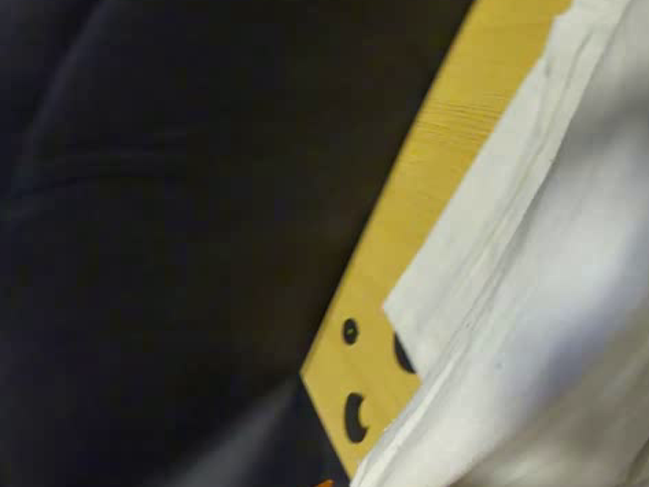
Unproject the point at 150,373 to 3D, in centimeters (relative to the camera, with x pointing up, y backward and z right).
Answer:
(-12.3, -34.1, -15.2)

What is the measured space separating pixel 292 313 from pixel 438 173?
19.9 cm

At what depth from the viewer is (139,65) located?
235mm

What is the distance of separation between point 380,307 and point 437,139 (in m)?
0.174

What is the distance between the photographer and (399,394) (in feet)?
1.060

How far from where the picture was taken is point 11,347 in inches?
10.10

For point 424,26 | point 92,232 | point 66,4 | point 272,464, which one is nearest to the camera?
point 66,4

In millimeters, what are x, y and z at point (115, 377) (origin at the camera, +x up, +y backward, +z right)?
(-122, -321, -176)

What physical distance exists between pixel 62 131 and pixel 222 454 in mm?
381

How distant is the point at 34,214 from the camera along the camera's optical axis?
0.238m

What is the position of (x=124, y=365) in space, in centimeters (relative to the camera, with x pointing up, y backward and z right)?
(-10.9, -32.2, -16.7)

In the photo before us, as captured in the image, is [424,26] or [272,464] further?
[272,464]

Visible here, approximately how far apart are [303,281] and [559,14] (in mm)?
344

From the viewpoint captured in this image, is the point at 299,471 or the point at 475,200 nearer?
the point at 475,200

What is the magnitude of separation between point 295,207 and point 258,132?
0.081 metres

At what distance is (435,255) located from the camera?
32.2cm

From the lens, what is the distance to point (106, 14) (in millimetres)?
206

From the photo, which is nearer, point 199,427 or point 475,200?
point 475,200

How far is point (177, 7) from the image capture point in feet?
0.749

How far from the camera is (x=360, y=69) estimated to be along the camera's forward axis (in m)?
0.324

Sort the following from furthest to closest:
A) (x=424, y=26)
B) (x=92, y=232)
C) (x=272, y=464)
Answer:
1. (x=272, y=464)
2. (x=424, y=26)
3. (x=92, y=232)

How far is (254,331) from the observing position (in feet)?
1.292

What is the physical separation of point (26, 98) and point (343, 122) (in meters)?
0.236
